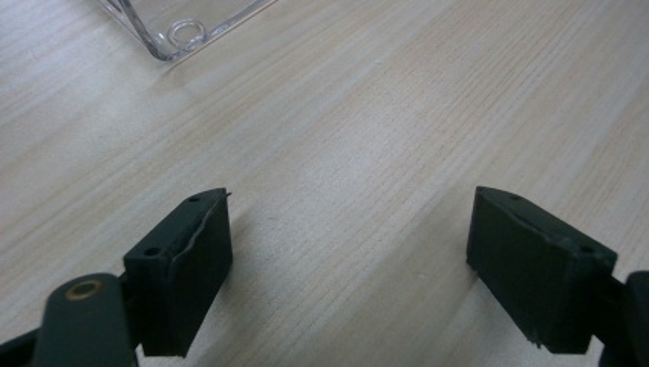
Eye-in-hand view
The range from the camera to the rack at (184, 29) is 5.8 in.
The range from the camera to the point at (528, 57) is 5.6 in.
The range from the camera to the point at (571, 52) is 5.7 in.
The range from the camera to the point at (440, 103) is 5.2 in.
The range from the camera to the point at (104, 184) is 4.6 in.
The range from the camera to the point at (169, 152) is 4.8 in.
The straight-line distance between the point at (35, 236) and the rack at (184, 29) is 3.9 in.
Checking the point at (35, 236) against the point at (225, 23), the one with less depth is the point at (35, 236).
